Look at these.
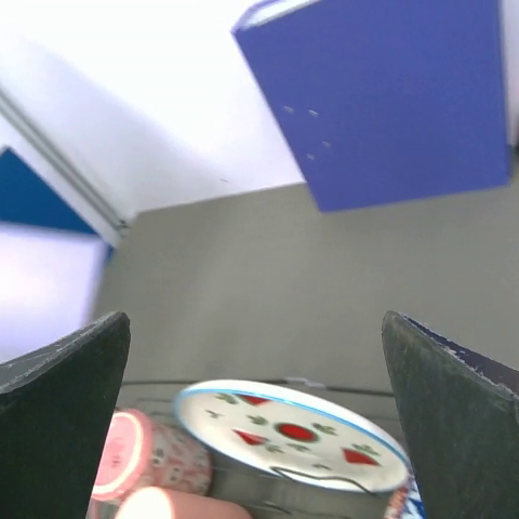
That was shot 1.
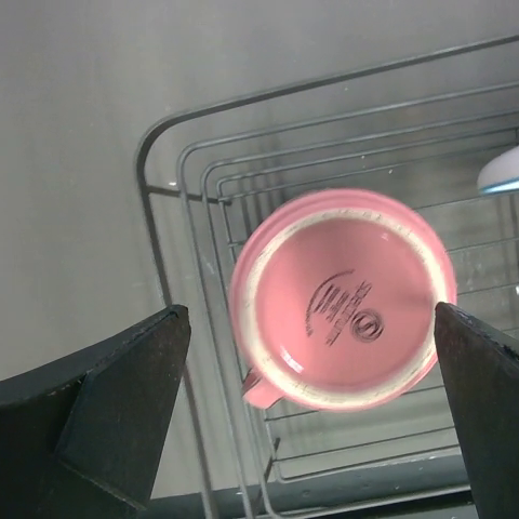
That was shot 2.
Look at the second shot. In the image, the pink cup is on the right.
